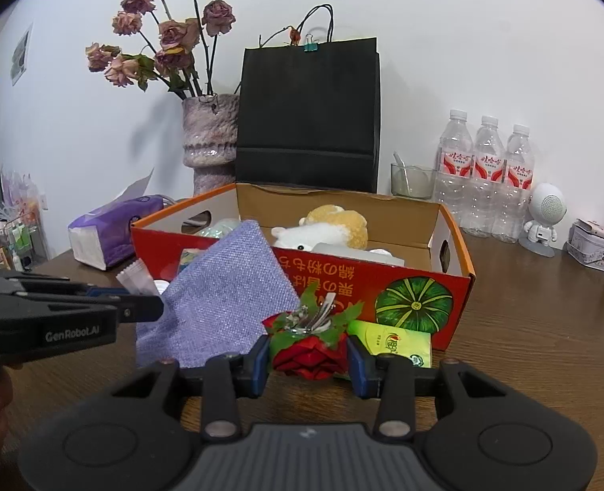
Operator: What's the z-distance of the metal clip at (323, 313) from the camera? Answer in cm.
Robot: 14.7 cm
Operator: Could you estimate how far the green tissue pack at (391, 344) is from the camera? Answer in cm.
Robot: 19.7 cm
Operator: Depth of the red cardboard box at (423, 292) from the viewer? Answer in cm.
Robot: 20.0 cm
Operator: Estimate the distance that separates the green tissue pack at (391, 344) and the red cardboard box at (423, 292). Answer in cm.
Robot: 4.4 cm
